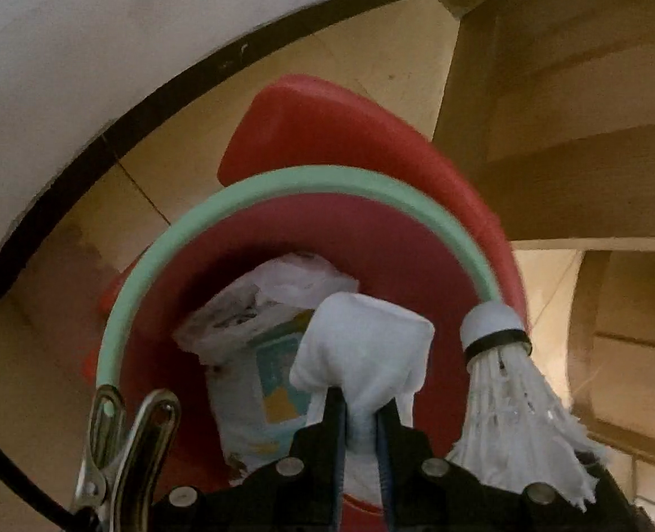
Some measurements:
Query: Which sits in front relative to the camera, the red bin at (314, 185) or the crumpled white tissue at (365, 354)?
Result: The crumpled white tissue is closer.
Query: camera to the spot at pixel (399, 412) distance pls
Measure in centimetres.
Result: Somewhere near 10.7 centimetres.
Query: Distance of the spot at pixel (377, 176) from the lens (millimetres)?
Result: 167 millimetres or so.
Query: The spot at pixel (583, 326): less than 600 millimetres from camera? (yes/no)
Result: No
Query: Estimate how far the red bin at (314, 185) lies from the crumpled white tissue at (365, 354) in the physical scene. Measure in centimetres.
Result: Looks like 8.5 centimetres.
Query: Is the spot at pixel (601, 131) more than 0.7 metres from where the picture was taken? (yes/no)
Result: No
